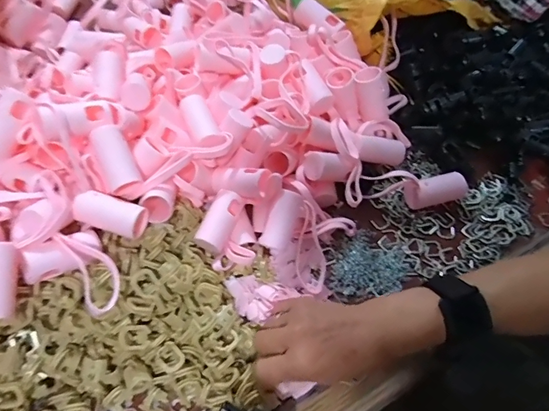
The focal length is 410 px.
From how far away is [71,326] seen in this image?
13.72 inches

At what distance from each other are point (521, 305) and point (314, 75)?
31.2 centimetres

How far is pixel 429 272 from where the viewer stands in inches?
17.49

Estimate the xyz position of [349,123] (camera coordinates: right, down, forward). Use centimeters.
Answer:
(9.2, -10.2, 51.2)

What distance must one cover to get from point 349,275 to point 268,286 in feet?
0.288

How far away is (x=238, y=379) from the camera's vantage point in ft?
1.179

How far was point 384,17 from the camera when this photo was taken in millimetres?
512

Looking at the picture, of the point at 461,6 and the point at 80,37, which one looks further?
the point at 80,37

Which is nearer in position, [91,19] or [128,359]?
[128,359]

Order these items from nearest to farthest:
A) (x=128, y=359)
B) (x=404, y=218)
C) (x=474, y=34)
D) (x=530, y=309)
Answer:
(x=530, y=309) → (x=128, y=359) → (x=404, y=218) → (x=474, y=34)

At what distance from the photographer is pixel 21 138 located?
363 millimetres

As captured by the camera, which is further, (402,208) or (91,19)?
(91,19)

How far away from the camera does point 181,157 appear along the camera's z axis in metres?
0.403

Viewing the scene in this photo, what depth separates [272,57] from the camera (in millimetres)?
474

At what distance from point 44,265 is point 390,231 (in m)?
0.356

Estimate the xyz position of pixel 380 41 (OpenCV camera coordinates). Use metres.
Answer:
(0.125, -0.195, 0.492)

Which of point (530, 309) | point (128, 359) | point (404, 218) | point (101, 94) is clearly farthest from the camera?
point (404, 218)

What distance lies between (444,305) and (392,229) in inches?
6.04

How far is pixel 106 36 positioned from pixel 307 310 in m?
0.529

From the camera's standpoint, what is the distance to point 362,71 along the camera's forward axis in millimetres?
497

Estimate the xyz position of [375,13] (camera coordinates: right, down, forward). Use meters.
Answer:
(0.112, -0.214, 0.461)

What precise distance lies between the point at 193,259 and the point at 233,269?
0.044 m

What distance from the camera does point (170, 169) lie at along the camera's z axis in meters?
0.400
